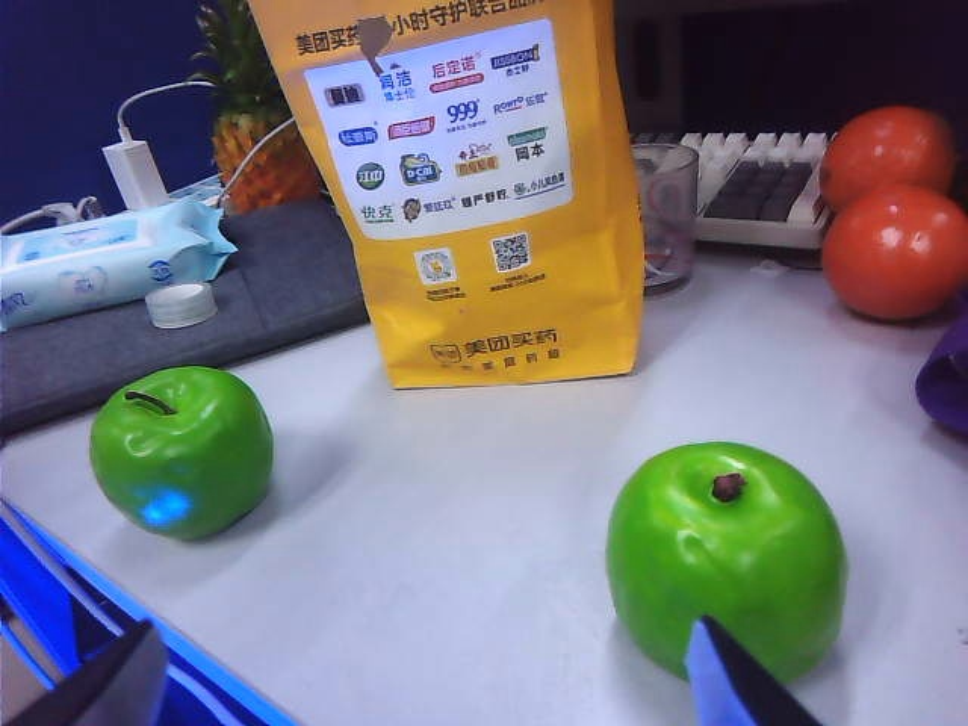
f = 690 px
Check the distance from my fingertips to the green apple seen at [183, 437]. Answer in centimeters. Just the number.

25.0

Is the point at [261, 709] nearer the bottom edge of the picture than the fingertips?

yes

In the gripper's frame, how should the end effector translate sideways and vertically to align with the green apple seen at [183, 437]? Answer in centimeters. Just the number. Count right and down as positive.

[-13.3, 11.0]

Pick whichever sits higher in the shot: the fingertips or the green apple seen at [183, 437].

the green apple seen at [183, 437]

